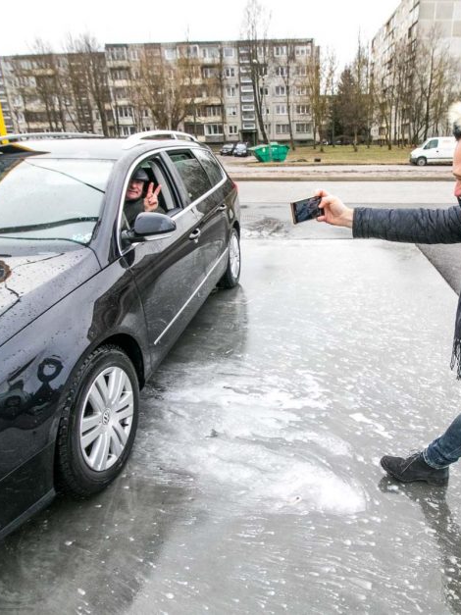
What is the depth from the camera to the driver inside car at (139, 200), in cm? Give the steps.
Opposite edges: (133, 173), (132, 223)
True span across the view ≈ 32.8 cm
Span in the image = √((133 - 132)² + (223 - 173)²) = 50 px
Focal length ≈ 460 px
Distance from the camera = focal length × true span / span in the image = 460 × 32.8 / 50 = 301.8 cm
